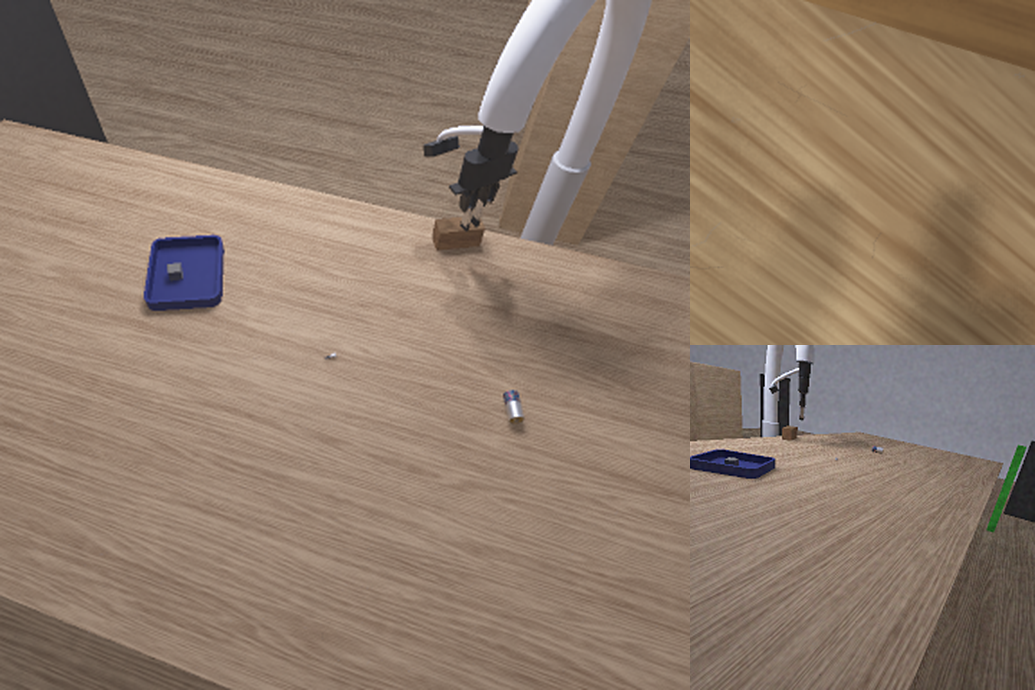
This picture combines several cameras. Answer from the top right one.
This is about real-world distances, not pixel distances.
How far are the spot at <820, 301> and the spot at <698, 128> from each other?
Around 48 millimetres.
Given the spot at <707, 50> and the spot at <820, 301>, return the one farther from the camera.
The spot at <820, 301>.
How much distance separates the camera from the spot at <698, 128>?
Around 225 millimetres.
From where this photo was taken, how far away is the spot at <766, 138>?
Around 226 millimetres.
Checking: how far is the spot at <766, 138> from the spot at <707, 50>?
Around 21 millimetres.
